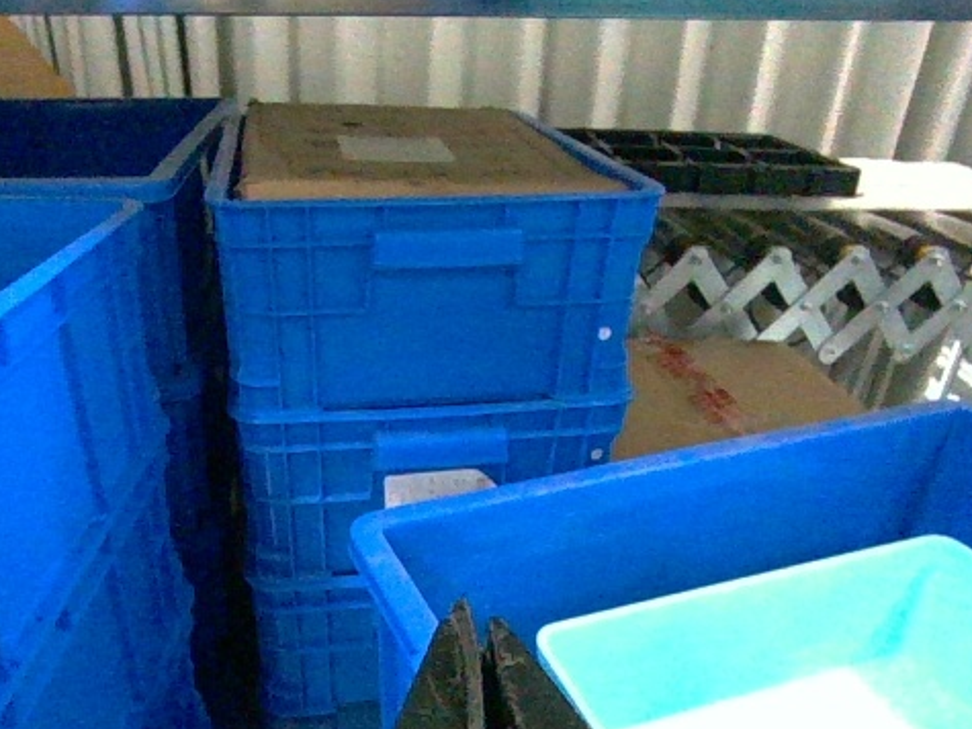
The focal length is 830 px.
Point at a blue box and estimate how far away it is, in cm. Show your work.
Location: (404, 302)
Edges: (221, 266), (634, 268)
Size in the image = √((634 - 221)² + (268 - 266)²) = 413 px
Physical size ≈ 29.6 cm
Distance = focal length × physical size / size in the image = 830 × 29.6 / 413 = 59.5 cm
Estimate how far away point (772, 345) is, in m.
1.097
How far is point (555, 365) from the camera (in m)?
0.636
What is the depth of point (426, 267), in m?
0.566
